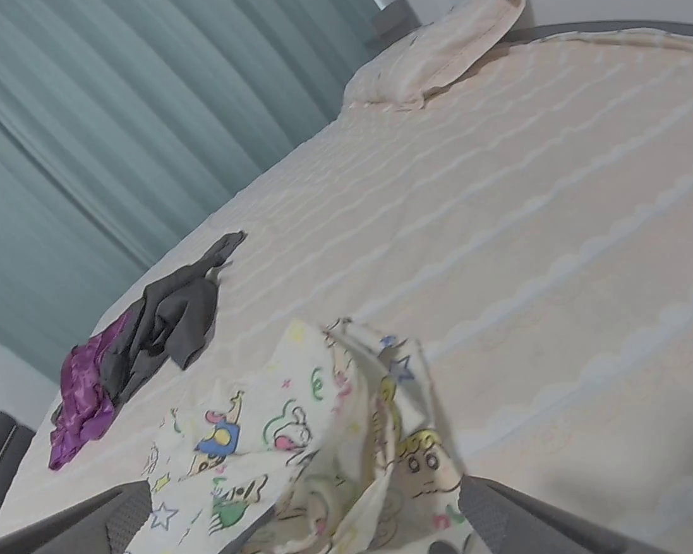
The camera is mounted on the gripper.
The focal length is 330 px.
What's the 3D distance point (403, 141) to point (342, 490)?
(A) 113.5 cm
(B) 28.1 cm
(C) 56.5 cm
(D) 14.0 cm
C
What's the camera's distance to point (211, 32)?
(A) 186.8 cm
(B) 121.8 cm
B
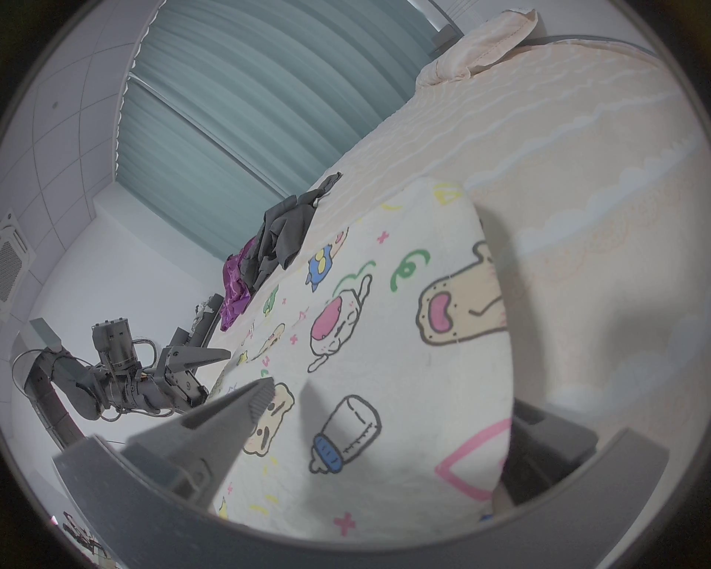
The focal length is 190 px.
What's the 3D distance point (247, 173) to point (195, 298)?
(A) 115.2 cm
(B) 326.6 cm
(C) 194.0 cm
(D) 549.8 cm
C
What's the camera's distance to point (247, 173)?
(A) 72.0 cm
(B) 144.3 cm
B
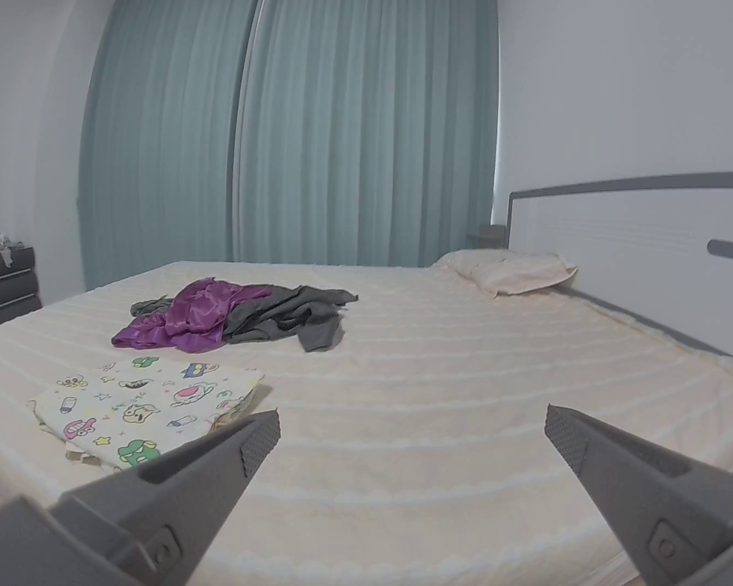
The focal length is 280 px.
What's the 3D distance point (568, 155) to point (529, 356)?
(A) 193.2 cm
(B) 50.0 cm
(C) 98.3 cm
C
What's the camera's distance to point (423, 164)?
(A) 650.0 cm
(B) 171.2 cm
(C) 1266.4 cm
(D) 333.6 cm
B
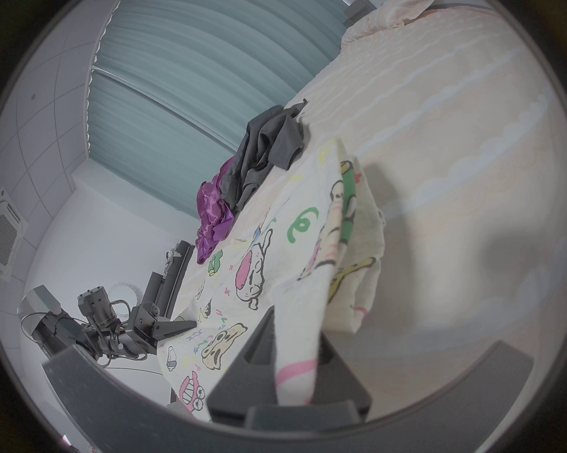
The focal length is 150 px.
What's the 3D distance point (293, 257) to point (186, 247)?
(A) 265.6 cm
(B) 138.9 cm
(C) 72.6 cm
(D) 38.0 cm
A
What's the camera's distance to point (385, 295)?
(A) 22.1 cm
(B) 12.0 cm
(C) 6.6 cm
C
